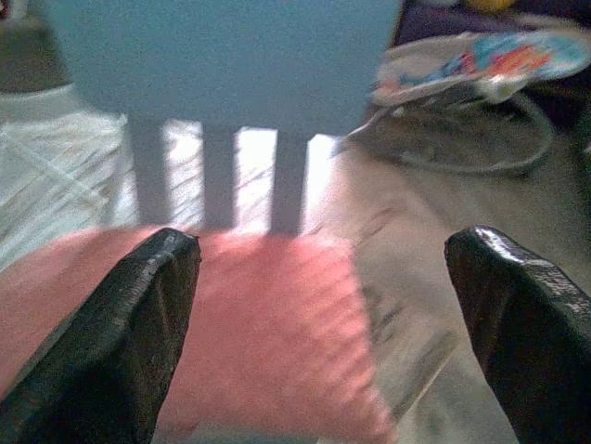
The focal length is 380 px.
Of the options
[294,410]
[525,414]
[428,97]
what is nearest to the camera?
[525,414]

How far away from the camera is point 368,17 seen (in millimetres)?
347

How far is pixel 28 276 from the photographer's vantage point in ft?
1.24

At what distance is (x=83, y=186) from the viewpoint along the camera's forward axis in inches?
38.49

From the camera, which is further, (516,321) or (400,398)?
(400,398)

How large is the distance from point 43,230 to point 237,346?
30.20 inches

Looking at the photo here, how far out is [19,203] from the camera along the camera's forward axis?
3.047ft

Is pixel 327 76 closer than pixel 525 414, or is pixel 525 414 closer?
pixel 525 414

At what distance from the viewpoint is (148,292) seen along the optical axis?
6.8 cm

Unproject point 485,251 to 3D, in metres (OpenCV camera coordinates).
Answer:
(0.042, 0.007, 0.084)

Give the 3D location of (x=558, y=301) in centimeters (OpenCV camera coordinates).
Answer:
(4.5, 1.4, 6.4)

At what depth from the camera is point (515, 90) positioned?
3.170 ft

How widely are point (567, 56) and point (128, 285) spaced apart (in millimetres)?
1338

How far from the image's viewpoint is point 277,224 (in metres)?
0.48

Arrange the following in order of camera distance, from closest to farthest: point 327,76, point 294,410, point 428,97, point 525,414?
1. point 525,414
2. point 294,410
3. point 327,76
4. point 428,97

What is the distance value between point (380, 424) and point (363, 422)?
1.5 cm

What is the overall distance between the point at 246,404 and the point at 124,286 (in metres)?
0.28

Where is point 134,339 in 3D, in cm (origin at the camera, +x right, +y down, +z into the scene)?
(-2.7, 2.0, 6.3)

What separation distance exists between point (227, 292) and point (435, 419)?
1.664 feet

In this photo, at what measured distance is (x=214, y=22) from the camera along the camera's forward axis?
358 mm

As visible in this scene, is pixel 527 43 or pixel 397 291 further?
pixel 527 43

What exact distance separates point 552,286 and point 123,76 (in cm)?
43.1

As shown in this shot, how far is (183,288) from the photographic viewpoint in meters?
0.09
